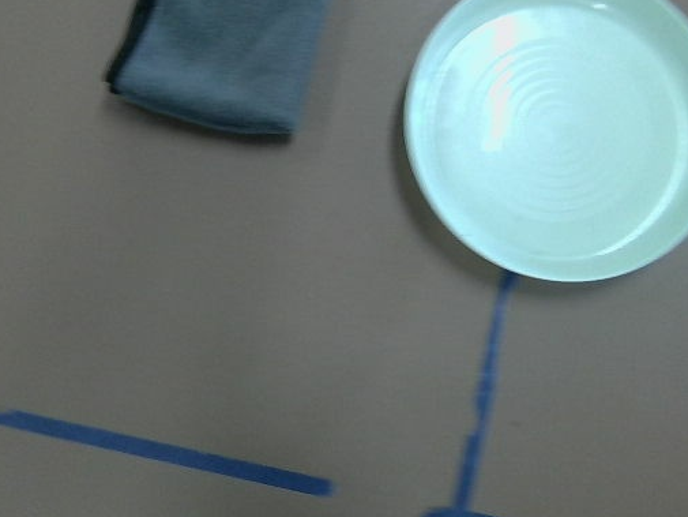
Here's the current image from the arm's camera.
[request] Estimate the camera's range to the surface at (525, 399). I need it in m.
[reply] 0.365 m
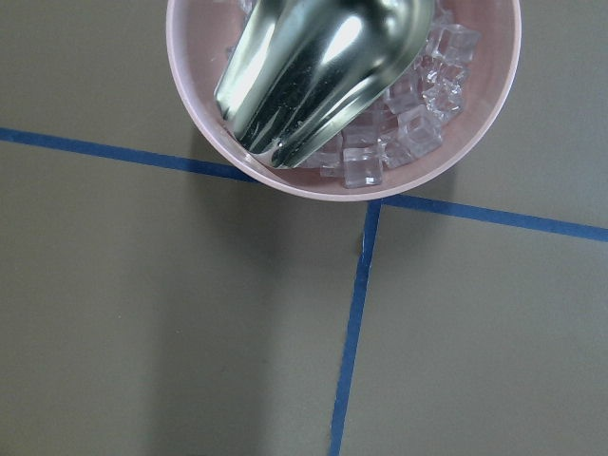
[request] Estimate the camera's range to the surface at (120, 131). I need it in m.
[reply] 0.345 m
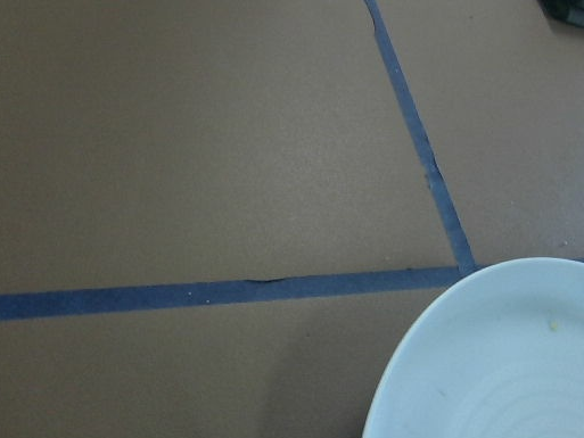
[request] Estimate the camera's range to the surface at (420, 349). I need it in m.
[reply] 0.193 m
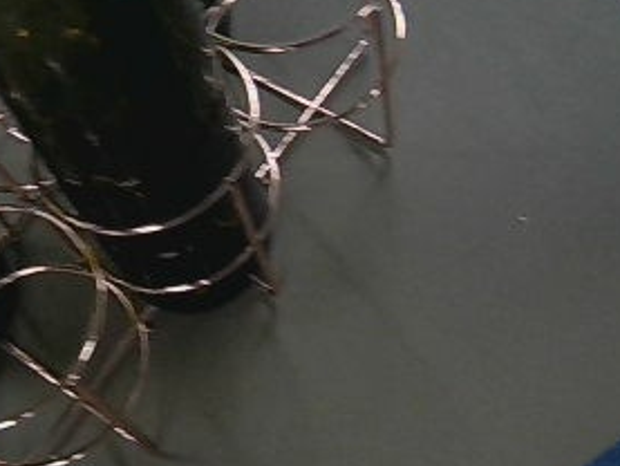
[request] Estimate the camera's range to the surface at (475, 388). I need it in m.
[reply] 0.441 m
